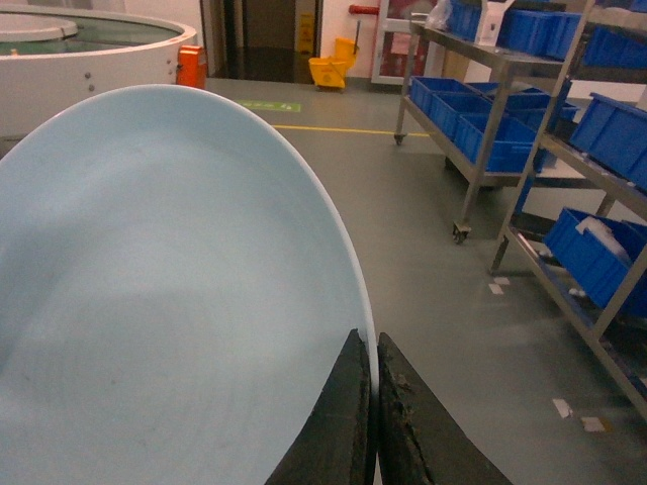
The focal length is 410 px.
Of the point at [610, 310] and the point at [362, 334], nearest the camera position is the point at [362, 334].
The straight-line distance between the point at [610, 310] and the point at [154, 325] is 1.38 meters.
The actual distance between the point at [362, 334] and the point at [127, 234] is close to 0.10 meters.
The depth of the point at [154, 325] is 0.13 meters.
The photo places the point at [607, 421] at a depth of 1.31 meters.
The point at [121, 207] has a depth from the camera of 0.14 meters.
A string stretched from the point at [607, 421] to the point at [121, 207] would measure 1.62 meters.
